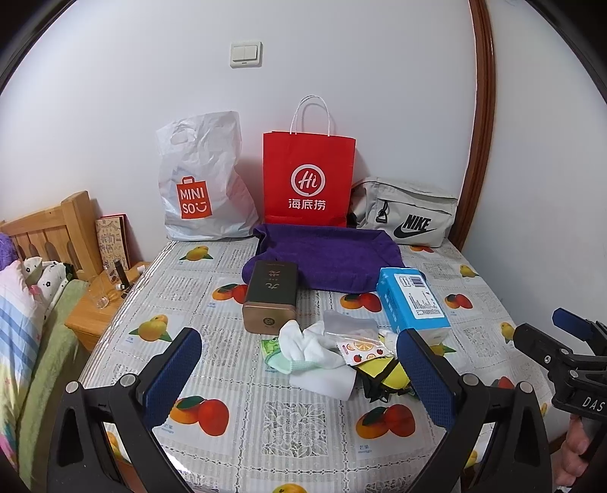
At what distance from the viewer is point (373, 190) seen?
591 mm

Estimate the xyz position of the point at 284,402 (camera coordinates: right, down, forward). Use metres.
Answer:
(-0.020, 0.182, 0.266)

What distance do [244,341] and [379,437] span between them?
244mm

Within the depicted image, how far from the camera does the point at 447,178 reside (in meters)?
0.67

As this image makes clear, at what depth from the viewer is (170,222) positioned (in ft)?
1.79

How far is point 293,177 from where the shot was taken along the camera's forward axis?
0.55 metres

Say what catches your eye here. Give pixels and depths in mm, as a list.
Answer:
- table (296,421): 244 mm
- pale green cloth (282,360): 280 mm
- white plastic bag (203,182): 462 mm
- red paper bag (308,178): 552 mm
- dark tin (270,298): 342 mm
- purple towel (330,258): 544 mm

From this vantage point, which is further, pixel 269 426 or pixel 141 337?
pixel 141 337

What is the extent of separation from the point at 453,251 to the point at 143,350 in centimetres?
84.7

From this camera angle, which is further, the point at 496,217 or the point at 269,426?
the point at 496,217

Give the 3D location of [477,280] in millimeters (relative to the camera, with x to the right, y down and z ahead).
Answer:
(496, 48, 516)

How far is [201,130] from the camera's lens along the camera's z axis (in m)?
0.40

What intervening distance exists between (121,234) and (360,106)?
91.1 centimetres

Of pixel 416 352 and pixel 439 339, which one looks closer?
pixel 416 352

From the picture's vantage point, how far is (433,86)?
49.3 centimetres

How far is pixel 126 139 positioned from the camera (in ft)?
1.75

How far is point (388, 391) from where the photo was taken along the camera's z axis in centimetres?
25.9

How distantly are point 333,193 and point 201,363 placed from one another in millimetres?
484
